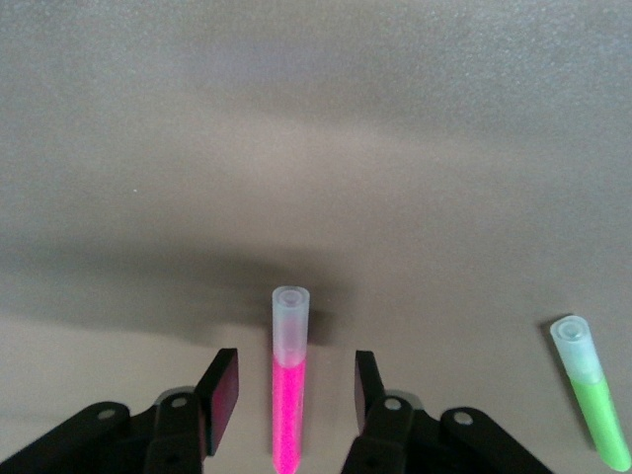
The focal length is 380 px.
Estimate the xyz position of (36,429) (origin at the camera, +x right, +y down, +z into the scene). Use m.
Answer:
(-0.154, 0.102, 0.207)

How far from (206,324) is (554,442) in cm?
21.2

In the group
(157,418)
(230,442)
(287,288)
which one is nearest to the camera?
(157,418)

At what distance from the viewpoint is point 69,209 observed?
139 mm

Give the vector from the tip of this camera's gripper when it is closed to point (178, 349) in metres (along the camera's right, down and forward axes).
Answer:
(-0.055, -0.012, 0.014)

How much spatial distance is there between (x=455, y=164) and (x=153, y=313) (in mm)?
137

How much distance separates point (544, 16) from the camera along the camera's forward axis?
10.9cm

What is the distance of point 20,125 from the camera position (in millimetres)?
122

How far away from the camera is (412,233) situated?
14.7cm

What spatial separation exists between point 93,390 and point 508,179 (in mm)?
214

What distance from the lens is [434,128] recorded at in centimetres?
12.6

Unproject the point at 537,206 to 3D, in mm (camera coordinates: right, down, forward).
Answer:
(82, -13, 142)

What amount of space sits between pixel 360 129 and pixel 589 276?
0.117m

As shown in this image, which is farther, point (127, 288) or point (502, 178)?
point (127, 288)

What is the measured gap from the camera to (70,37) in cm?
11.0

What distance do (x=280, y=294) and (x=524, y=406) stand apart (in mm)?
152

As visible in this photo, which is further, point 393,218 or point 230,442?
point 230,442

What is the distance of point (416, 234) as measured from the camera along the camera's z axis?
14.7 cm

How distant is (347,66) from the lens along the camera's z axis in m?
0.115

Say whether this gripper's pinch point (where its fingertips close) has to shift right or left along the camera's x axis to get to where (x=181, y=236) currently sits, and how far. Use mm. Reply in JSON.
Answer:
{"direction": "left", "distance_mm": 42}

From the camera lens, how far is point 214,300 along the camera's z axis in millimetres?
163

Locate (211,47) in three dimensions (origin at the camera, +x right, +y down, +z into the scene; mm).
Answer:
(-31, -57, 112)

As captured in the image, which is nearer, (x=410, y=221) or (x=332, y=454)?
(x=410, y=221)

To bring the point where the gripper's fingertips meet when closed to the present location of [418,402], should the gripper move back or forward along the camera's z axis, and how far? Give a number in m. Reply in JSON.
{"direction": "forward", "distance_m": 0.034}

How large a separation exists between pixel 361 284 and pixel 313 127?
0.068m

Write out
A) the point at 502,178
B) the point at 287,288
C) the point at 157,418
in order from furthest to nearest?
the point at 287,288 → the point at 502,178 → the point at 157,418

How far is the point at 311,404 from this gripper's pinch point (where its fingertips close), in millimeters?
44
